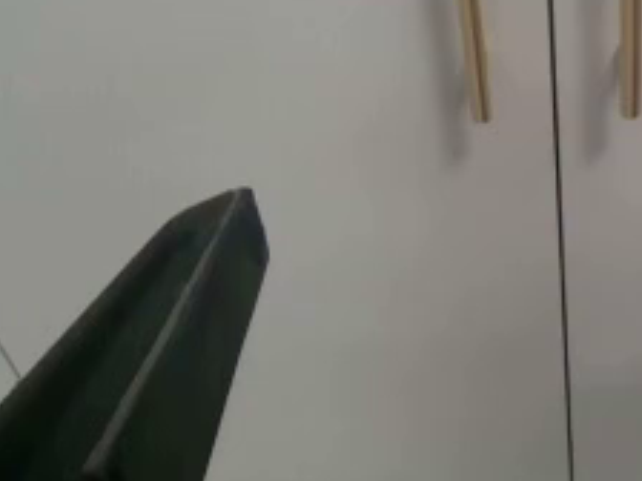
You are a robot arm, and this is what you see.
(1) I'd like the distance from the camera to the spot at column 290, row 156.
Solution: 55.7 centimetres
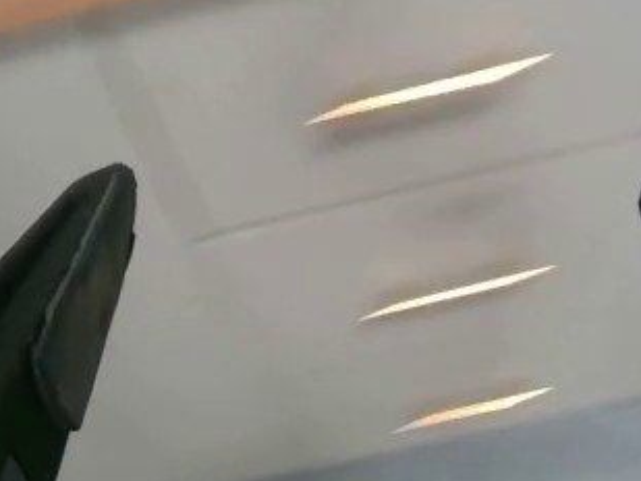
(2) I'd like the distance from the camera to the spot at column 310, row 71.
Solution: 46.2 centimetres
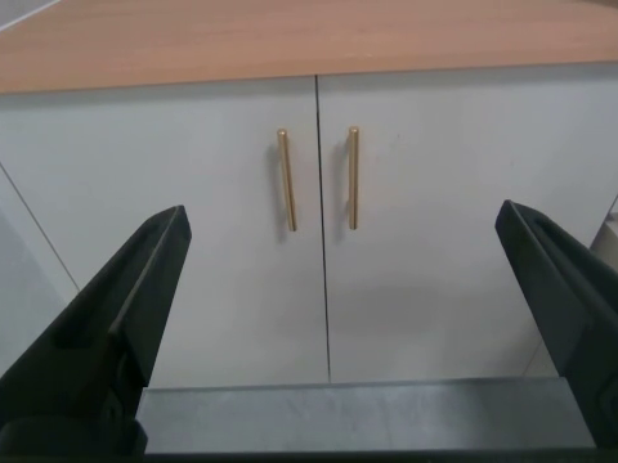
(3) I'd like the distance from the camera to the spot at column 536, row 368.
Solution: 83.3 centimetres
